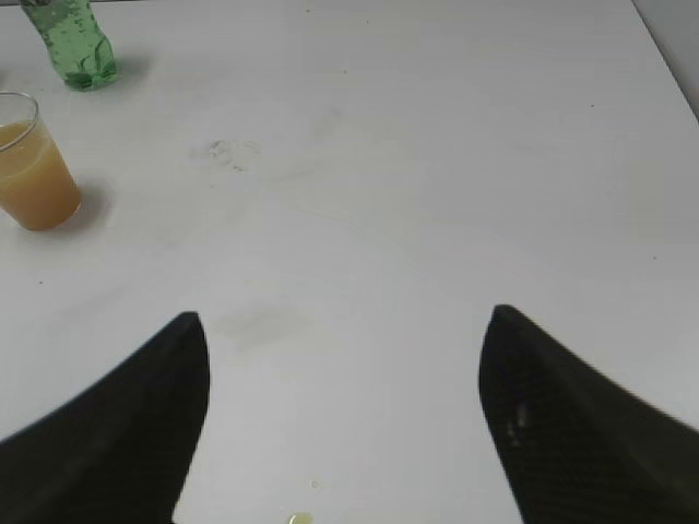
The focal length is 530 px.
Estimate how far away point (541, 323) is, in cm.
36.8
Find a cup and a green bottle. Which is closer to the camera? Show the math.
Cup: at (39, 193), depth ≈ 41.1 cm
Green bottle: at (79, 46), depth ≈ 52.5 cm
Depths: 41.1 < 52.5
Answer: cup
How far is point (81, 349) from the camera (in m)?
0.37
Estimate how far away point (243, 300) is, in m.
0.39
